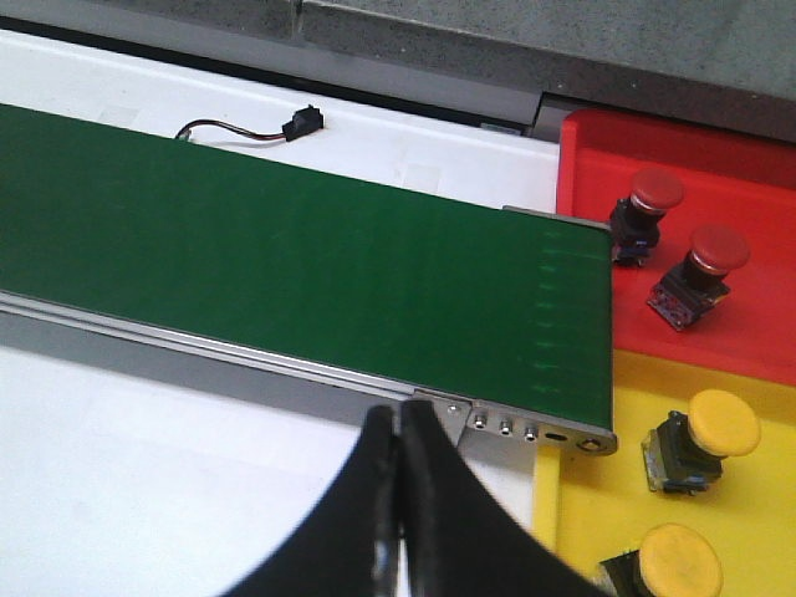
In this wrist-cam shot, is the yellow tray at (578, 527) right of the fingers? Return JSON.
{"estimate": true}
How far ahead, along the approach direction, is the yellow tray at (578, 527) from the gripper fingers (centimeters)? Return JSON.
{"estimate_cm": 19.7}
